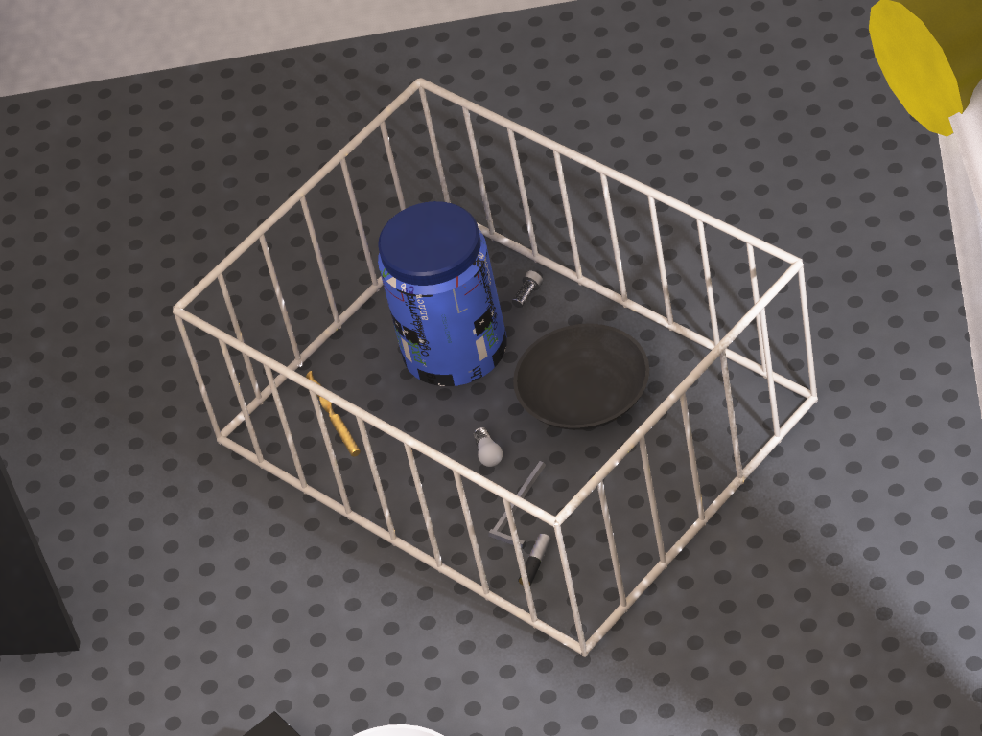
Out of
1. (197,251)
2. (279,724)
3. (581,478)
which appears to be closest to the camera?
(279,724)

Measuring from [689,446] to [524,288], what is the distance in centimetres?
29.7

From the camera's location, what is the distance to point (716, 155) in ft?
8.369

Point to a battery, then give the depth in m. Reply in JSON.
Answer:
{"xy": [536, 557], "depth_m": 2.287}

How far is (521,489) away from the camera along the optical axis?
233.8cm

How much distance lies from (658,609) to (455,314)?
28.8 centimetres

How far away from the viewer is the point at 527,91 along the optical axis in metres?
2.637

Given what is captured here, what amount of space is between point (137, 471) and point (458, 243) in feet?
1.057

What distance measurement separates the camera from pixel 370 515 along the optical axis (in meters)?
2.352

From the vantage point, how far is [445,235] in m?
2.348

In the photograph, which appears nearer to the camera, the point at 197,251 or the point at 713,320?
the point at 713,320

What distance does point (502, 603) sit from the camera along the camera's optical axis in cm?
226.7

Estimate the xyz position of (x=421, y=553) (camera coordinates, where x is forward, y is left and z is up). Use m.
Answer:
(2.309, 0.053, -0.141)

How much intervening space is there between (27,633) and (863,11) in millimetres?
948

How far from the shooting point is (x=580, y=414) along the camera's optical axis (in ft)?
7.812

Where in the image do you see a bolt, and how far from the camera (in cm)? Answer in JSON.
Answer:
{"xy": [527, 287], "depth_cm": 246.9}

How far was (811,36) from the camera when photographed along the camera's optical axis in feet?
8.622

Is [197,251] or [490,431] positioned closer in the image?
[490,431]

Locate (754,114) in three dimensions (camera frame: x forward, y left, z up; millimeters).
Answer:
(2576, -224, 216)
